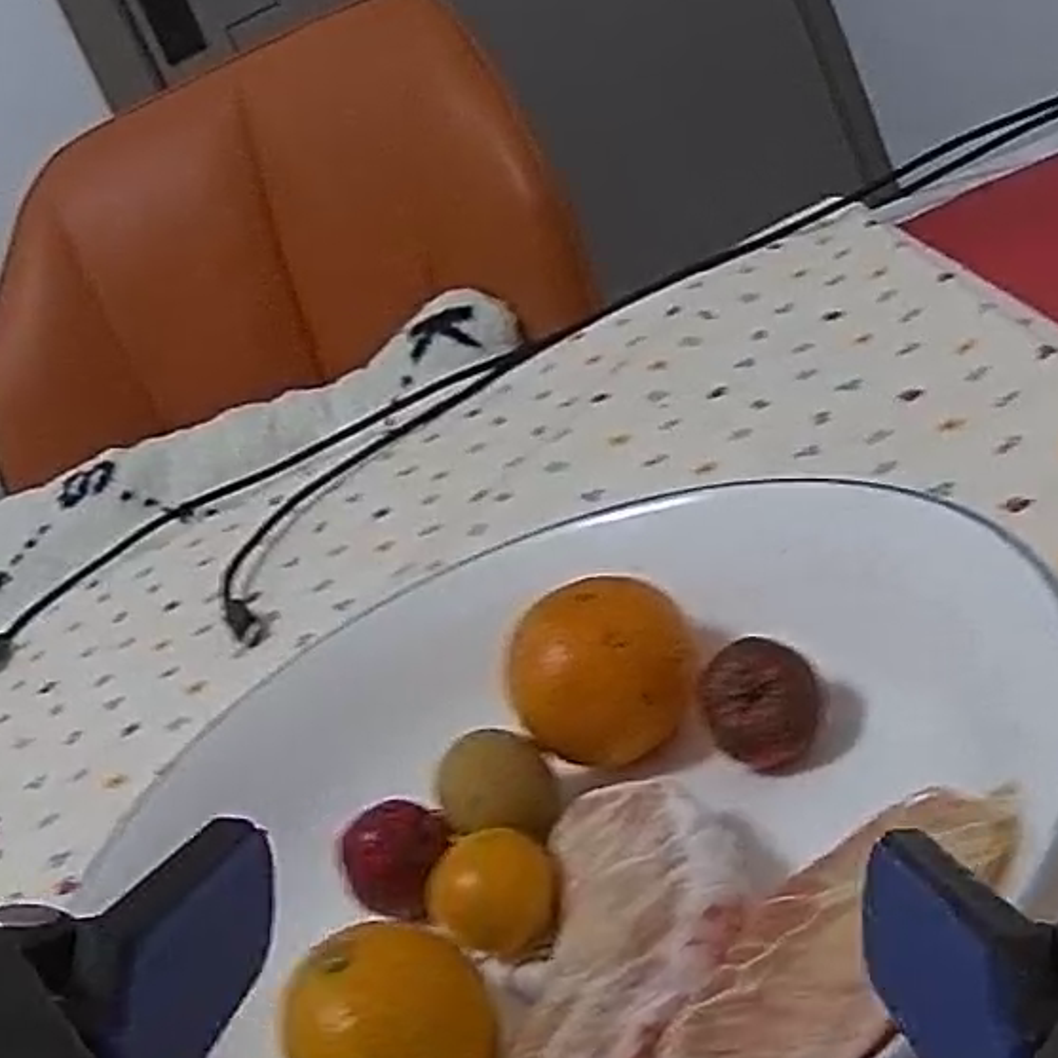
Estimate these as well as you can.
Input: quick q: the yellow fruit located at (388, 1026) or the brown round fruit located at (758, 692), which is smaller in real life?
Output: The brown round fruit
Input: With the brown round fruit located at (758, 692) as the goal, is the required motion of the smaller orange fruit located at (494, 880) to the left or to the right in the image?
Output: Right
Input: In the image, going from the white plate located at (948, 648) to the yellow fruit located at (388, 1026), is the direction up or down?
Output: Down
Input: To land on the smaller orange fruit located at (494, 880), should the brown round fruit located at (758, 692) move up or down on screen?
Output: Down
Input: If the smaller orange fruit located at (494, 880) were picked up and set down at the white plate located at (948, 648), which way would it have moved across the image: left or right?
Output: Right
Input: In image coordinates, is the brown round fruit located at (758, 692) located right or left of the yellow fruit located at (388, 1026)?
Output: Right
